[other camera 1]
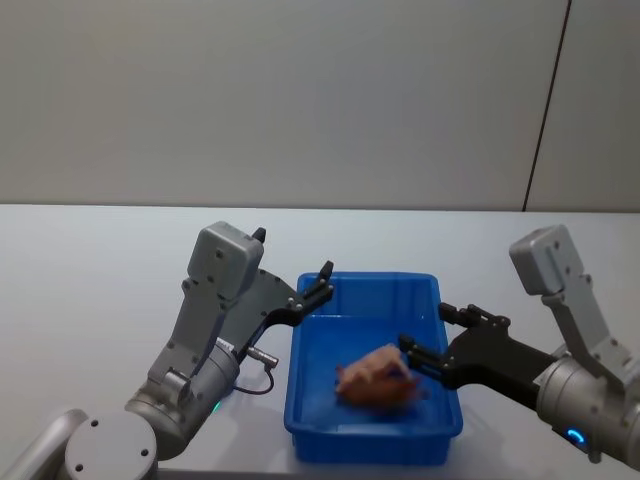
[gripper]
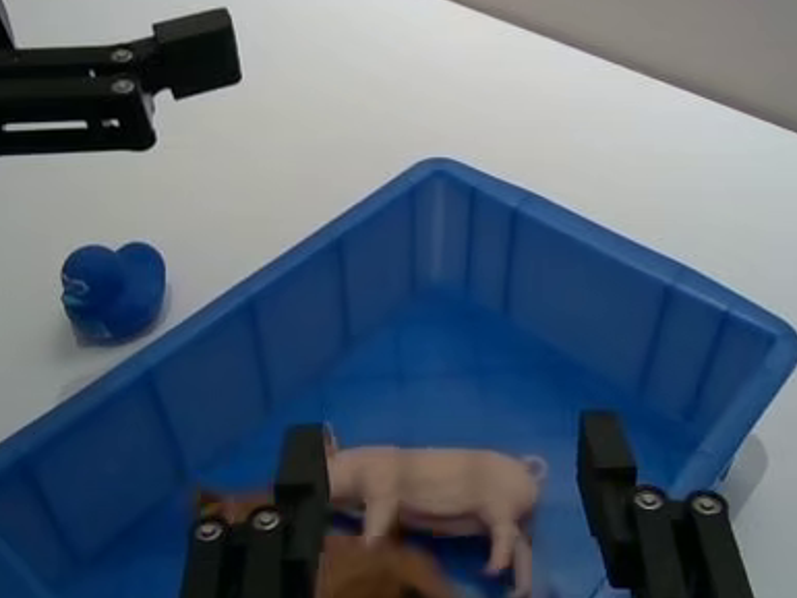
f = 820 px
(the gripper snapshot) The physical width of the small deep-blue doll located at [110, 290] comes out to 46 mm.
